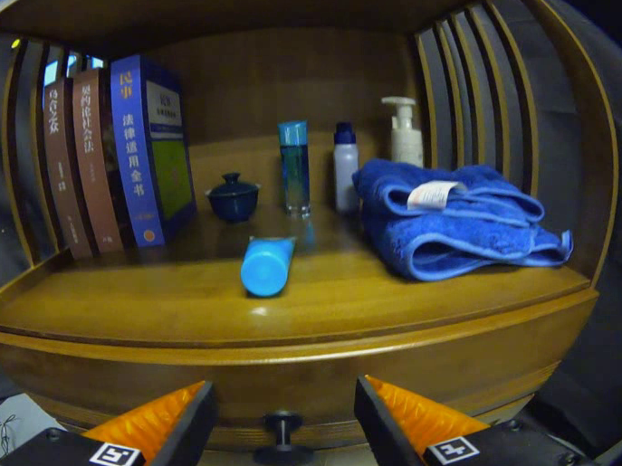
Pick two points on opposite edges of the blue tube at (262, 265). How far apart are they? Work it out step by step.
Actual span ≈ 2.9 cm
Edge pixels: (243, 262), (288, 271)
Span in pixels = √((288 - 243)² + (271 - 262)²) = 46 px
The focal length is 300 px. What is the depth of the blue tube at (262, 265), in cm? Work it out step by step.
Distance = focal length × actual span / span in pixels = 300 × 2.9 / 46 = 18.9 cm
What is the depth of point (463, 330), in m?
0.141
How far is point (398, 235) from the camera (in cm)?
18.9
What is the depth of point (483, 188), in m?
0.199
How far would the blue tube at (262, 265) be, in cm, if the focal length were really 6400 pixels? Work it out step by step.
Distance = focal length × actual span / span in pixels = 6400 × 2.9 / 46 = 403.5 cm
